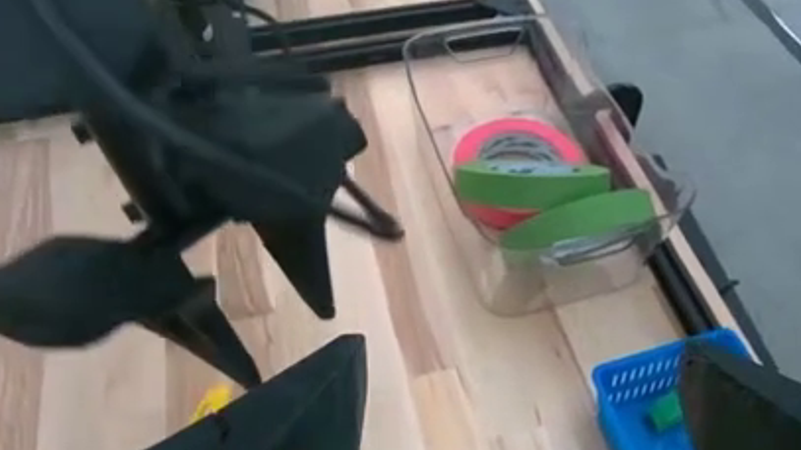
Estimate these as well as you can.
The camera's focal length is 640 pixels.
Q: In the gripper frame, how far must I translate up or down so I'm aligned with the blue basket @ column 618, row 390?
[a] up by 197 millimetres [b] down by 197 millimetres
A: b
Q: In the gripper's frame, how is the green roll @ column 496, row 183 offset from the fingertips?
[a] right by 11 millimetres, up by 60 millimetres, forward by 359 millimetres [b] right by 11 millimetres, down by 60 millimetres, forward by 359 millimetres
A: b
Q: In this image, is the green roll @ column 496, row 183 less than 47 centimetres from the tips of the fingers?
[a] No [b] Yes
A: b
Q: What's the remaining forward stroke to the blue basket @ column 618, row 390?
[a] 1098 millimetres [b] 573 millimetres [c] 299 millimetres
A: c
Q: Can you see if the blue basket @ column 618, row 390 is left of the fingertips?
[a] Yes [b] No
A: b
